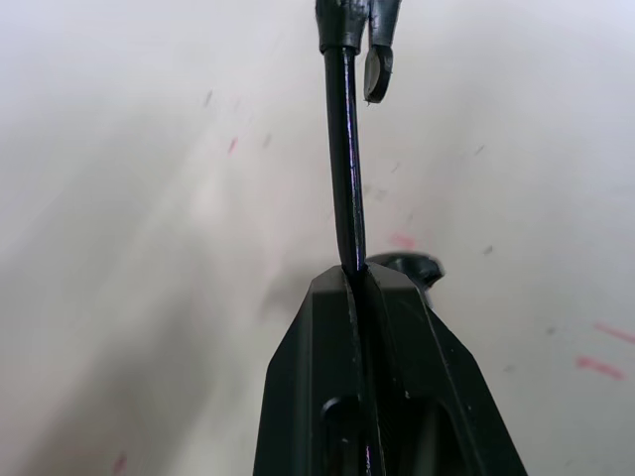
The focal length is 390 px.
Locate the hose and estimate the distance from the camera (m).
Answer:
(344, 160), 0.088 m

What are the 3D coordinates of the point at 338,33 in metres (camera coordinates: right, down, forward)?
(0.005, -0.043, 0.083)

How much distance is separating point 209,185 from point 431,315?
0.136 meters

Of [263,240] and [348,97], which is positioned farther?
[263,240]

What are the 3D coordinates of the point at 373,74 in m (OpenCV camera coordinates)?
(0.012, -0.035, 0.086)

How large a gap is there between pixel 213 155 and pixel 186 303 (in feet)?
0.245

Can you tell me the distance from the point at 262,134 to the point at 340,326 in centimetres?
15.0

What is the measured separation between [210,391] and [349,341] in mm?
95

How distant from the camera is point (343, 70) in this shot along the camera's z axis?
0.280 feet

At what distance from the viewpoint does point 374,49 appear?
85 mm

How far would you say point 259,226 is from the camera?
0.173 meters

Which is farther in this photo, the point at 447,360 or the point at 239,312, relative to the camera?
the point at 239,312

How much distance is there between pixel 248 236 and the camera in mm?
171

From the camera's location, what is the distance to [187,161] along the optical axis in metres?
0.186

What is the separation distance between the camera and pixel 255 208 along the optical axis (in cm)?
17.7

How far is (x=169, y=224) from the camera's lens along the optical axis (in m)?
0.169

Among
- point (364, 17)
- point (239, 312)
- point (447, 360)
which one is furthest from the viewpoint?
point (239, 312)

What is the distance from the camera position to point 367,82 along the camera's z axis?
3.51 inches
